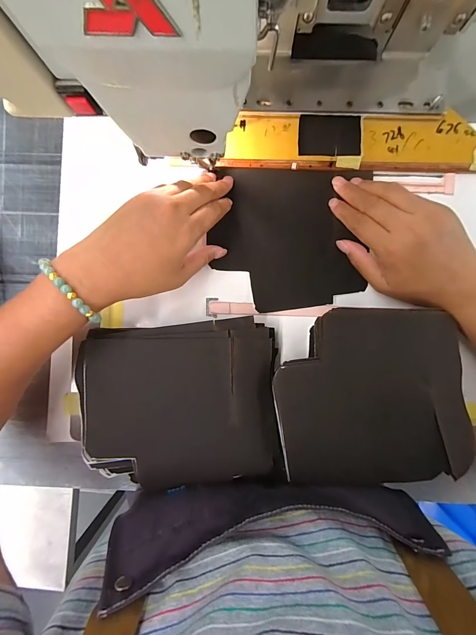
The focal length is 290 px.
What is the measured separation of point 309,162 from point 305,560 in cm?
34.8

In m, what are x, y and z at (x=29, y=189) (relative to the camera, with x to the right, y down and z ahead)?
(-0.224, -0.138, 0.310)

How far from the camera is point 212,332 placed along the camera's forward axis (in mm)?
266

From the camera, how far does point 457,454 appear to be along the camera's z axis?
251 mm

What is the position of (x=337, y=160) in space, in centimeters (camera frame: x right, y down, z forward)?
(10.3, -16.3, 29.8)

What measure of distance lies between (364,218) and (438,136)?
128mm

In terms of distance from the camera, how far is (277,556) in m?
0.206

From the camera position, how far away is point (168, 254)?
0.778 ft

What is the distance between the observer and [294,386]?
26.5cm

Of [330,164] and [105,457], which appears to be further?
[330,164]

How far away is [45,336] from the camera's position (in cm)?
22.2

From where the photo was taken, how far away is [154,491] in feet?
0.868

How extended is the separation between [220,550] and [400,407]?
187mm

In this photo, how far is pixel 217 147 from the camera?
0.211 m

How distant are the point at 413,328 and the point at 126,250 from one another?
0.839 ft

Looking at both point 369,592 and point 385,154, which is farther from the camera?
point 385,154

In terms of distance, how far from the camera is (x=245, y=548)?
8.13 inches

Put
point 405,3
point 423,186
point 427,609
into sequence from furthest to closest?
point 423,186 > point 405,3 > point 427,609

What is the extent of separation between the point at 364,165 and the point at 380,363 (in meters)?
0.203

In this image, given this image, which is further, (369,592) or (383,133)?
(383,133)

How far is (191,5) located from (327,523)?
309mm

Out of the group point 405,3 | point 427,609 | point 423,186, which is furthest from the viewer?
point 423,186

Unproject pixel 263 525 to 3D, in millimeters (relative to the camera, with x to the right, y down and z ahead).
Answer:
(21, 168, 232)
